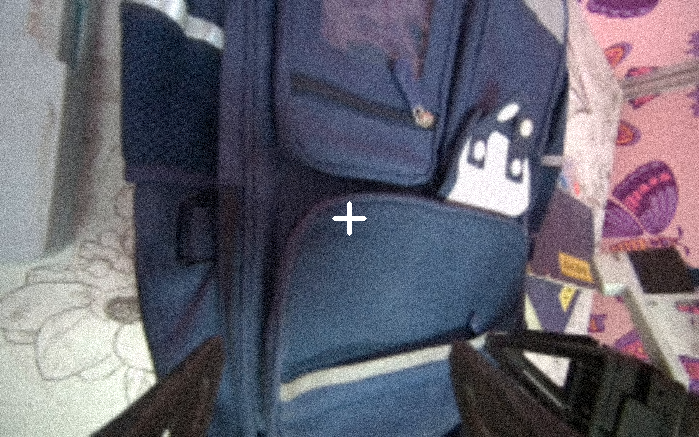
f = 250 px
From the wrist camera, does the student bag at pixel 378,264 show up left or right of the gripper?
right
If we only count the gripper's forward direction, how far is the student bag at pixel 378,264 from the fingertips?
59 millimeters
